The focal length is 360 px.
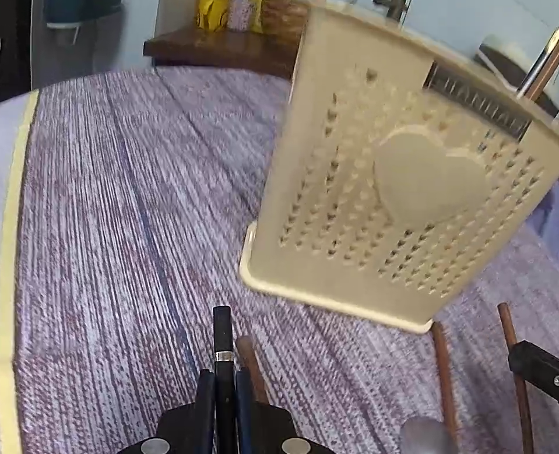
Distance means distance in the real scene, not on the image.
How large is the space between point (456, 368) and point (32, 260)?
270mm

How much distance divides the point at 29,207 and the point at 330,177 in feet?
0.629

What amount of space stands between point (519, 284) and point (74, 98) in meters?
0.520

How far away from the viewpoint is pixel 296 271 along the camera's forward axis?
0.193 meters

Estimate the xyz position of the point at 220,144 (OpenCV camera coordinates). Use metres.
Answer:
(-0.053, -0.078, 0.323)

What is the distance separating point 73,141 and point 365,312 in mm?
268

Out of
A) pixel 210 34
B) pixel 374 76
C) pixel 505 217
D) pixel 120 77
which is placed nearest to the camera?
pixel 374 76

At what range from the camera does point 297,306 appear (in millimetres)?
200

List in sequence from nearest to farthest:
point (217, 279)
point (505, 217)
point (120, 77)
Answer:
1. point (505, 217)
2. point (217, 279)
3. point (120, 77)

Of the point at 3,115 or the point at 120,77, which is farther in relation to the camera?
the point at 120,77

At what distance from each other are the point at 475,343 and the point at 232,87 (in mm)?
418

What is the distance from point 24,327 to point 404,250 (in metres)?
0.195

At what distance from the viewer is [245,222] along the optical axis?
244 millimetres

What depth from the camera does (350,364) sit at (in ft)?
0.590

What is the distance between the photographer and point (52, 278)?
163 millimetres

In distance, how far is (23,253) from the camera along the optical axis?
0.169 metres

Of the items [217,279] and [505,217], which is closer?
[505,217]

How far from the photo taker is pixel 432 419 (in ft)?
0.542

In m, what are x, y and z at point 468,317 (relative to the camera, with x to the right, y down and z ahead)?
(0.148, 0.062, 0.242)

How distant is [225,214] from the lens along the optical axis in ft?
0.801

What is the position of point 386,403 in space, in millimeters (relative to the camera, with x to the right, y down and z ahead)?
(60, 90, 167)

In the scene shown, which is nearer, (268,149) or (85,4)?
(268,149)

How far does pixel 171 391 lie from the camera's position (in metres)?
0.140
